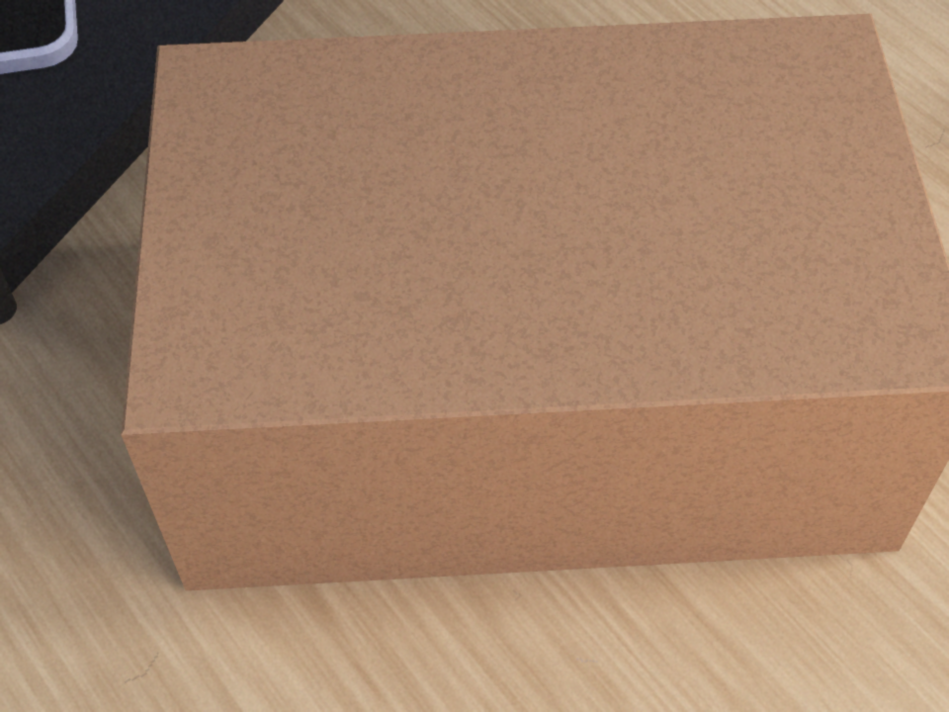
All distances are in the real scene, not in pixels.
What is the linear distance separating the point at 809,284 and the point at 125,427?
15.1 cm

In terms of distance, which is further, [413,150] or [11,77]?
[11,77]

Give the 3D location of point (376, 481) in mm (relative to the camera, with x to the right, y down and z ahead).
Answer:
(-22, 28, 318)

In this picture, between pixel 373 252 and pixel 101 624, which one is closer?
pixel 373 252

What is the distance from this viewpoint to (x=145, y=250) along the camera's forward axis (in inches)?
12.65

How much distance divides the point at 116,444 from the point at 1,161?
9.8 cm

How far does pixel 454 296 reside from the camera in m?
0.314

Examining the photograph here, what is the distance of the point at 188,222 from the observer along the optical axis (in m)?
0.326

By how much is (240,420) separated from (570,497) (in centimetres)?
8.1

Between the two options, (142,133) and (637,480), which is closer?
(637,480)

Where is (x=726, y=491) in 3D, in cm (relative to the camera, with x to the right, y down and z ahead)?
(5.9, 3.2, 33.2)

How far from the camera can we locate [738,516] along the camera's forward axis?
34.3cm

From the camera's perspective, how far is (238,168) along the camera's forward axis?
1.099 feet

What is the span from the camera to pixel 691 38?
35.8 cm

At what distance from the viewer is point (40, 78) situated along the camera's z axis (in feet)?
1.434

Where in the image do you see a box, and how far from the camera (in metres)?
[534,303], 0.313 metres

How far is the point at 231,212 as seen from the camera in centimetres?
32.7

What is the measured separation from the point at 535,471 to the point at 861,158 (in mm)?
108
